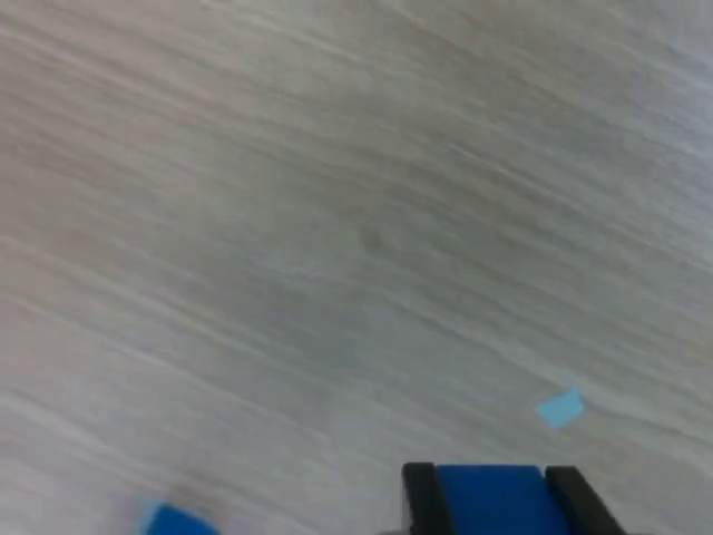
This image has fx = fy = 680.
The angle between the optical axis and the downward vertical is 19 degrees.
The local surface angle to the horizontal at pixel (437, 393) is 0 degrees.
